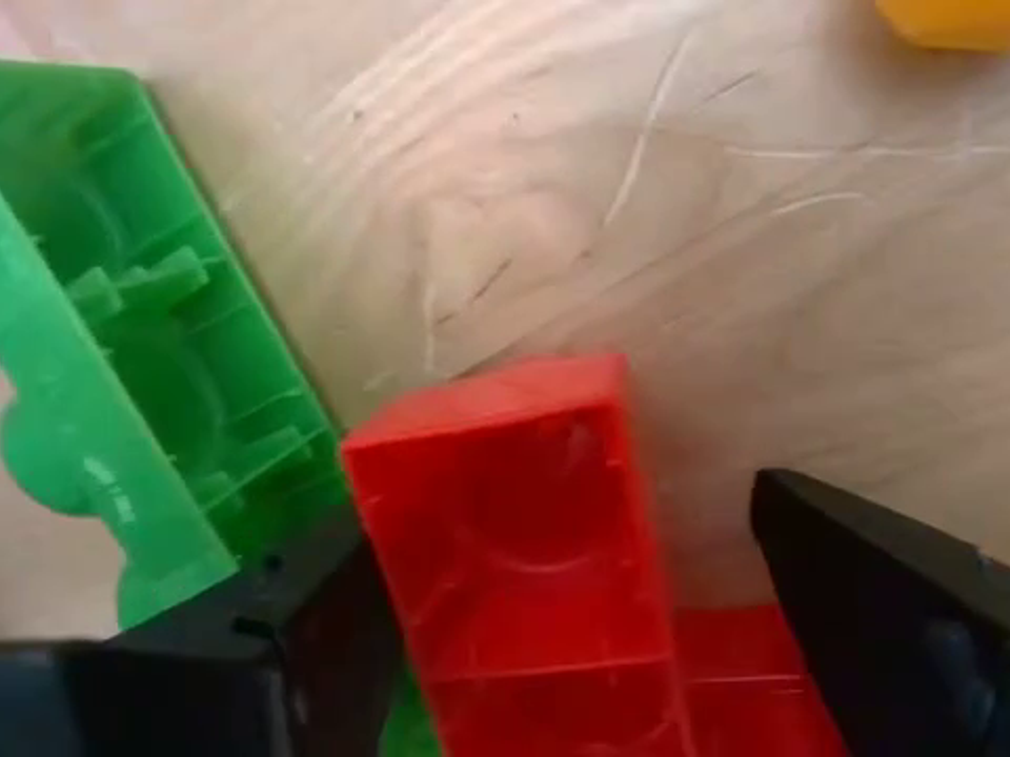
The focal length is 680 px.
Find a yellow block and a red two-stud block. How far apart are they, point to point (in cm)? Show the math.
Yellow block: pixel (954, 30), depth ~ 7.1 cm
Red two-stud block: pixel (491, 469), depth ~ 8.0 cm
Offset across the image ~ 6.8 cm
Depth offset = 8.0 - 7.1 = 0.9 cm
Distance = sqrt(offset across the image**2 + depth offset**2) = sqrt(6.8**2 + 0.9**2) = 6.9 cm
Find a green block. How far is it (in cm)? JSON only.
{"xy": [51, 253], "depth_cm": 9.2}
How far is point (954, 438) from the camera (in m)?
0.106
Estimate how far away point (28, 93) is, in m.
0.095
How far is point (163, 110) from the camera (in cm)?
11.3
